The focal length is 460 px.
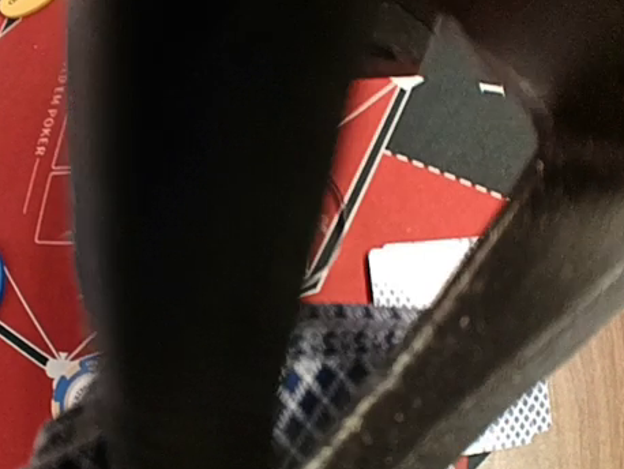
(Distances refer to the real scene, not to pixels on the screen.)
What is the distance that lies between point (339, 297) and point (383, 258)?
23 millimetres

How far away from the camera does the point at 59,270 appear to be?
0.179m

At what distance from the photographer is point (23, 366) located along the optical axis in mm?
166

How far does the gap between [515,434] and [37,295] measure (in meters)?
0.211

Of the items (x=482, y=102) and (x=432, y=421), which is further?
(x=482, y=102)

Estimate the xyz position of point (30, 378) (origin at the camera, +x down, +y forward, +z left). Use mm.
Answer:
(59, 164, 121)

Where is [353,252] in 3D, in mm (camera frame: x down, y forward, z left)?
(7, 184, -17)

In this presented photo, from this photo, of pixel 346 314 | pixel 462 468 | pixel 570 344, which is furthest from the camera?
pixel 462 468

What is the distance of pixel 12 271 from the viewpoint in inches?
7.04

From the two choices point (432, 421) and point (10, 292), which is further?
point (10, 292)

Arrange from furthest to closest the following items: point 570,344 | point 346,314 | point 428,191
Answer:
point 428,191 > point 346,314 > point 570,344

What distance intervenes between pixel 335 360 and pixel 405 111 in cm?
17.5

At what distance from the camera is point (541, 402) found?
0.532 ft

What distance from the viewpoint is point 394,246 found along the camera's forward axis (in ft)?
0.600

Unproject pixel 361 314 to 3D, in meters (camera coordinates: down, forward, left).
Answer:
(0.011, 0.061, -0.007)

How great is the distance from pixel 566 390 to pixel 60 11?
1.110 ft

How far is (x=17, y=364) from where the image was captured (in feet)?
0.543

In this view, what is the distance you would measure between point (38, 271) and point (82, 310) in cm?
3.0

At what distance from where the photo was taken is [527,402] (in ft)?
0.533

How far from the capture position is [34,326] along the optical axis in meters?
0.171

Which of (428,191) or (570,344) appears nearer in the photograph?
(570,344)

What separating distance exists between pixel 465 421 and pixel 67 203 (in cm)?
20.0

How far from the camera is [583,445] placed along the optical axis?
0.527 feet
